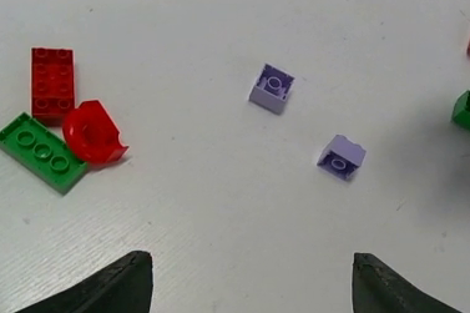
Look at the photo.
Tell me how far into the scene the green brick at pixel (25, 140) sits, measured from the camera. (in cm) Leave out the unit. 37.6
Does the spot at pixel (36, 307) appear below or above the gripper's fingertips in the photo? below
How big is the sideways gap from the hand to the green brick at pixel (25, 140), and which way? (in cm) 18.3 to the left
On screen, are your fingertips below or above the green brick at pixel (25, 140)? below
